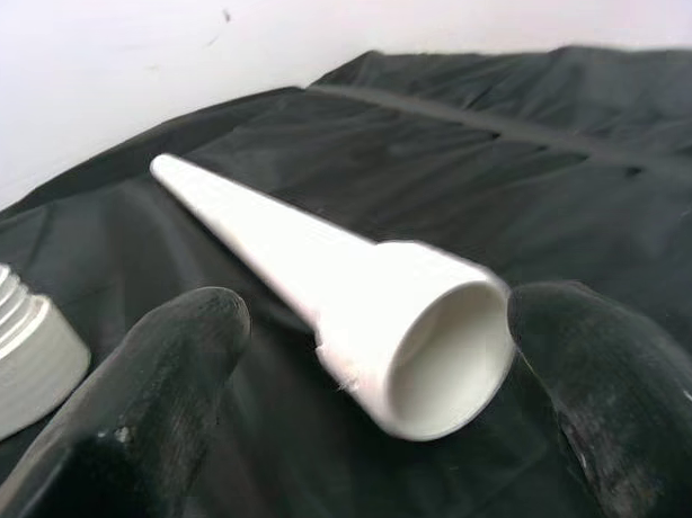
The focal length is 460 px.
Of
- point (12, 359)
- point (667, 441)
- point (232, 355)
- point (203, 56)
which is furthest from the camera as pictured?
point (203, 56)

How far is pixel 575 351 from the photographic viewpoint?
0.253ft

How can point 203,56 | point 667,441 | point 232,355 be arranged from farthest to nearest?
1. point 203,56
2. point 232,355
3. point 667,441

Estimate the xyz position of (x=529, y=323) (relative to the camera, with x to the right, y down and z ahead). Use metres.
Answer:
(0.037, 0.013, 0.092)

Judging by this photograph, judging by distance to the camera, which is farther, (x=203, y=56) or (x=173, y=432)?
(x=203, y=56)

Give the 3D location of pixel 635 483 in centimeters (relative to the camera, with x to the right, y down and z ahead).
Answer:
(4.1, 3.2, 6.5)

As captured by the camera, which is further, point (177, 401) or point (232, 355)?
point (232, 355)

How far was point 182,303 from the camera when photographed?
0.279ft

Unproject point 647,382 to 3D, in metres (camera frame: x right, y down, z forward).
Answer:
(0.042, 0.017, 0.064)

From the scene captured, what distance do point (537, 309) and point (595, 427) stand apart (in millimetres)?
24

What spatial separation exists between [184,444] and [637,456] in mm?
66

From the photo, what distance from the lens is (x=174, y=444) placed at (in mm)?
66

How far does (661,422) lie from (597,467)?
15mm

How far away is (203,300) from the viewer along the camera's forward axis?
0.087 meters

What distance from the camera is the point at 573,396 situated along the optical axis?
7.9 centimetres

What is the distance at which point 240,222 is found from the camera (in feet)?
0.750

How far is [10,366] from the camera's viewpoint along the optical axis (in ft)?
0.649

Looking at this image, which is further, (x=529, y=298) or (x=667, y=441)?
(x=529, y=298)

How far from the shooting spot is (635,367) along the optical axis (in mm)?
65

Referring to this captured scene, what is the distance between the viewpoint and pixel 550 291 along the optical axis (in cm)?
9.0

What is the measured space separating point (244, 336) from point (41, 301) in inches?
6.64

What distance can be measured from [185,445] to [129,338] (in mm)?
19

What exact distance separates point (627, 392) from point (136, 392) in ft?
0.229
